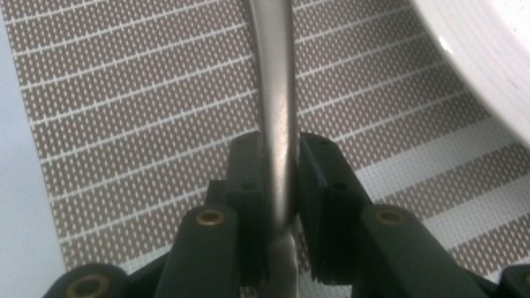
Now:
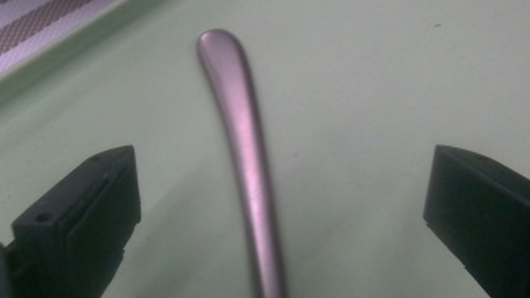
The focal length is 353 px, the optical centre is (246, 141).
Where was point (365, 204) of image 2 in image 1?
out of view
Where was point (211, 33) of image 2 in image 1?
out of view
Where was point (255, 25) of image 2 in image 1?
out of view
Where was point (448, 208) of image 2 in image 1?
on the gripper
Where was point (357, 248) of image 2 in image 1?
out of view
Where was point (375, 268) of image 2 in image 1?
out of view
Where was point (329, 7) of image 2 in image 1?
out of view
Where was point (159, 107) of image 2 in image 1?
out of view
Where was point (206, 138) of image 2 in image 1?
out of view
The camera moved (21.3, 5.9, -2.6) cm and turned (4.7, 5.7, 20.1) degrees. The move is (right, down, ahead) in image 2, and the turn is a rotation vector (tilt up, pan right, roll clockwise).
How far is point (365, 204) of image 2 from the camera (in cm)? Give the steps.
Match in image 1: out of view, so can't triangulate
Depth by eye ≈ 13.0 cm
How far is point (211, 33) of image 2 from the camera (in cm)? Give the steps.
Match in image 1: out of view, so can't triangulate
Depth by eye ≈ 14.9 cm
